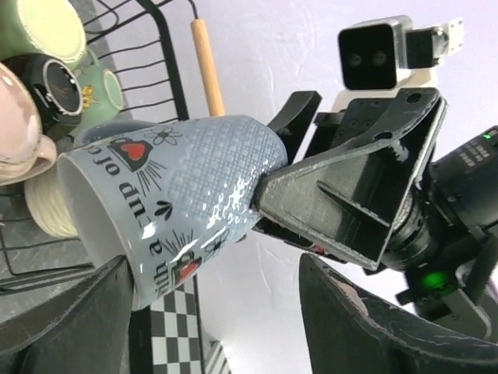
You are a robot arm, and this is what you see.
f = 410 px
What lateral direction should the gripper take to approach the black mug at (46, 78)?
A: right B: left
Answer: B
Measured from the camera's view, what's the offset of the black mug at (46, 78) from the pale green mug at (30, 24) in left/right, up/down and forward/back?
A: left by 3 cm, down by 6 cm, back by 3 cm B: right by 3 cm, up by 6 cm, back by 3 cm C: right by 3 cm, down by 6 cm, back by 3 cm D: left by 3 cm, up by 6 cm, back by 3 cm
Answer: C
